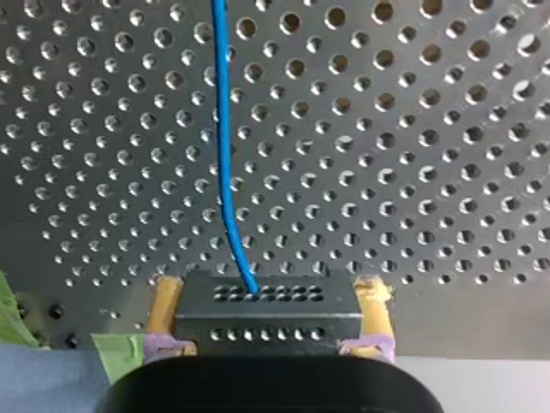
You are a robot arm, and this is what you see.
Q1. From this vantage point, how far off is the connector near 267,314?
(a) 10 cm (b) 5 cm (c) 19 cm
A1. a

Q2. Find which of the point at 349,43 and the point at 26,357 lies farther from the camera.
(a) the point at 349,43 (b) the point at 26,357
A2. b

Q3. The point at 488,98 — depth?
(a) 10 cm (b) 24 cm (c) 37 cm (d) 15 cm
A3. b

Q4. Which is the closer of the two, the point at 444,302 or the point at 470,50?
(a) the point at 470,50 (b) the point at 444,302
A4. a

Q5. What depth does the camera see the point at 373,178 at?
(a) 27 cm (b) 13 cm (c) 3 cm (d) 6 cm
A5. a

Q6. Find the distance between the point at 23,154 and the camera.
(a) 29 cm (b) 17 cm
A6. a

